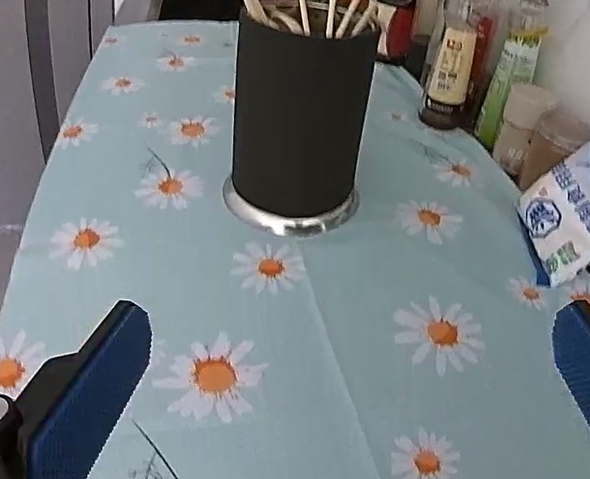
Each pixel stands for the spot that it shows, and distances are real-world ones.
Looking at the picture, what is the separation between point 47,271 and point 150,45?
0.497m

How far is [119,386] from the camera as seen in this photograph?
0.329 ft

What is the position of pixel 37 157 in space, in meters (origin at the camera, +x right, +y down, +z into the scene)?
(-0.843, -0.234, 1.467)

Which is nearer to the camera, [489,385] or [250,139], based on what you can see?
[489,385]

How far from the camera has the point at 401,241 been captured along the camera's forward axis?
1.356 feet

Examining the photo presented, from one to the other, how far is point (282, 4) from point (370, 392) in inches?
11.99

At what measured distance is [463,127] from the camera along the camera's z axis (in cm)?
58.2

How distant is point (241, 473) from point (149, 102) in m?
0.451

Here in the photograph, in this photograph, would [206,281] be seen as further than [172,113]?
No

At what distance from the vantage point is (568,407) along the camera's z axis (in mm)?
288

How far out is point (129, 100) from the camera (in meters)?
0.571

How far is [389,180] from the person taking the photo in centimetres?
48.4

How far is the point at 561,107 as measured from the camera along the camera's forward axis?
49.1 centimetres

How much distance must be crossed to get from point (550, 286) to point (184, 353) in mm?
289

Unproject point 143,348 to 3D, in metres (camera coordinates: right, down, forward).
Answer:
(-0.036, 0.026, 0.114)

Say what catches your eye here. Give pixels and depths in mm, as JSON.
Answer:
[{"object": "daisy tablecloth", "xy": [319, 356], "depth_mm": 319}, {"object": "black utensil holder", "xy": [301, 120], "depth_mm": 354}]

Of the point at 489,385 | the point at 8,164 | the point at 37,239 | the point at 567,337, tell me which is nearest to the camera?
the point at 567,337

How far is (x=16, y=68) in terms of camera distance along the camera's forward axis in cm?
126.2
